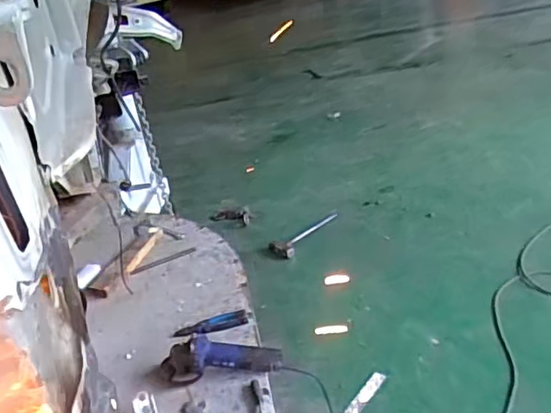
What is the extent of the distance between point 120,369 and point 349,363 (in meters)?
0.96

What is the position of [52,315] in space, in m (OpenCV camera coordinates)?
(-0.153, 0.074, 0.383)

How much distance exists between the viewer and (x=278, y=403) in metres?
2.02

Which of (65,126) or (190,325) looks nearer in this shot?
(65,126)

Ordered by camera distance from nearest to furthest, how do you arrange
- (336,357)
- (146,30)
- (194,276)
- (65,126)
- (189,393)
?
(65,126)
(146,30)
(189,393)
(194,276)
(336,357)

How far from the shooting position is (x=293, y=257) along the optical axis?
2.92 metres

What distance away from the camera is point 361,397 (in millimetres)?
1986

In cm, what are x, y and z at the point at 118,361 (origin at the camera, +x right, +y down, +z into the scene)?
(-41.1, 40.6, 147.5)

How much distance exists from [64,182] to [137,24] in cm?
48.4

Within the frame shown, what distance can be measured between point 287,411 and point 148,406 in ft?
2.62

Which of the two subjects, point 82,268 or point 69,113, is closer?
point 69,113

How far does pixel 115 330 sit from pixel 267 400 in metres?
0.56

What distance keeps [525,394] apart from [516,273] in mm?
789

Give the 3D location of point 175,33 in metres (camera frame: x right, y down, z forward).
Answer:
(-0.205, -0.354, 1.158)

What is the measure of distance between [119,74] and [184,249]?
922 millimetres

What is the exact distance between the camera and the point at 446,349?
2.18m

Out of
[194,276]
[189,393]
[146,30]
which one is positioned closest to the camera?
[146,30]

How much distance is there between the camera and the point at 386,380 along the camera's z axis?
6.606 feet

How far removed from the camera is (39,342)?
1.152 ft

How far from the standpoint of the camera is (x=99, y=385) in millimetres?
458

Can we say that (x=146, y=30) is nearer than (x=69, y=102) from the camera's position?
No

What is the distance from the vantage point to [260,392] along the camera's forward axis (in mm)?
1323

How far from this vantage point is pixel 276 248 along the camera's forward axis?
2.98m
